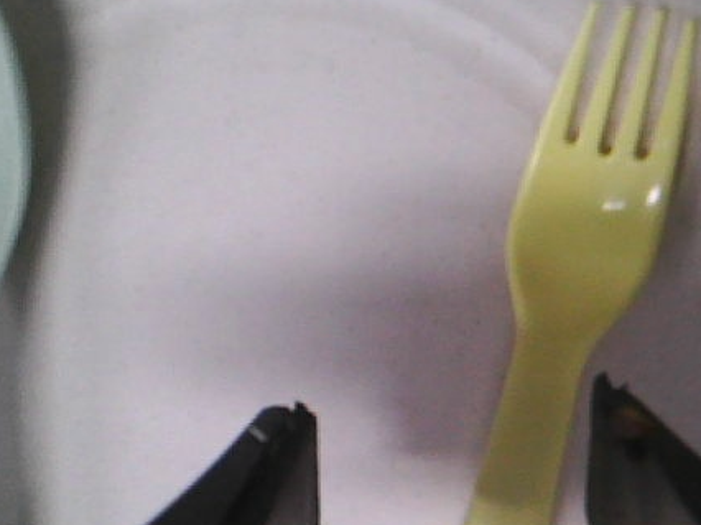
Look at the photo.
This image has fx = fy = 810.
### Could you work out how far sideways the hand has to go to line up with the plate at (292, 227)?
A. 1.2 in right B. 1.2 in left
B

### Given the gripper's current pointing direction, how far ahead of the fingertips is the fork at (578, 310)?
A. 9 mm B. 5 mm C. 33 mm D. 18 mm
C

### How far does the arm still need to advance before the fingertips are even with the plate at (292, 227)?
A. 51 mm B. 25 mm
A

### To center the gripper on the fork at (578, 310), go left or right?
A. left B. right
B

